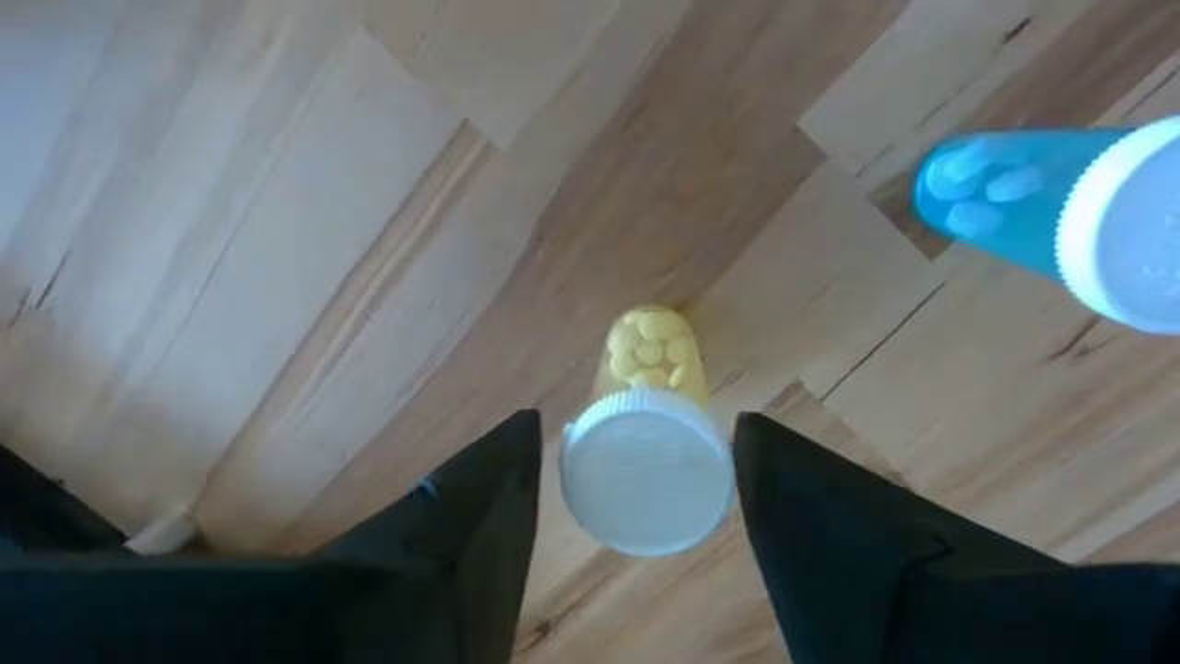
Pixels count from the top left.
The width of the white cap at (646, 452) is 25 mm.
